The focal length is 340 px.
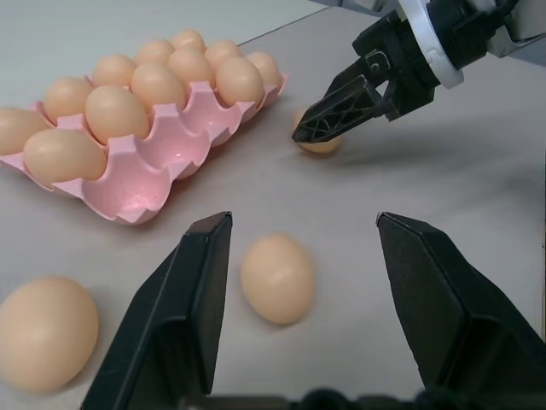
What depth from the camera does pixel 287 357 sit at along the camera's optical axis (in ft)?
0.537

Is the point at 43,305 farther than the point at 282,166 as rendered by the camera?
No

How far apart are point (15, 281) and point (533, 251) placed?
327 millimetres

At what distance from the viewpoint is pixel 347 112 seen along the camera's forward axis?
23.4cm

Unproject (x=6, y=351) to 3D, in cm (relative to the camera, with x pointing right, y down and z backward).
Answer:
(-10.3, 5.6, -12.8)

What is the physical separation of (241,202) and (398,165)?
5.66 inches

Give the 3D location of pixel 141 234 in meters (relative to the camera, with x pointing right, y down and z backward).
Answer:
(-0.082, 0.017, -0.209)

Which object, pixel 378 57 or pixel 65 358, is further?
pixel 378 57

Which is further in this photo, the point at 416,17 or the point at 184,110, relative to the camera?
the point at 184,110

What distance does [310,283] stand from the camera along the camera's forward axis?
0.551 ft

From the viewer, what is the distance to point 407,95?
22.3 cm

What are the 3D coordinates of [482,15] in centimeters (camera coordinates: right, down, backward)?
(11.8, -10.8, -18.7)

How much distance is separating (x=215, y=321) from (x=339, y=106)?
0.633 feet

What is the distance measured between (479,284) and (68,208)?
231 millimetres

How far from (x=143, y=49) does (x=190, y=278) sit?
0.970 feet

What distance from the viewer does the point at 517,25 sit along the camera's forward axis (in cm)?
18.8

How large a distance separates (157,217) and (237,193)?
0.058 metres

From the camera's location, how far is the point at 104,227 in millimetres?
210

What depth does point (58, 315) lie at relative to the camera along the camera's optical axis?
0.134m

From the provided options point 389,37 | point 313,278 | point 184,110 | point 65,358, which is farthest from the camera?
point 184,110

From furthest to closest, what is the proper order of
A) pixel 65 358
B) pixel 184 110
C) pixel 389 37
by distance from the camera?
pixel 184 110, pixel 389 37, pixel 65 358

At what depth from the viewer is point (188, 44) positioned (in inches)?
12.97

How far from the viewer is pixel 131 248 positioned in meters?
0.200
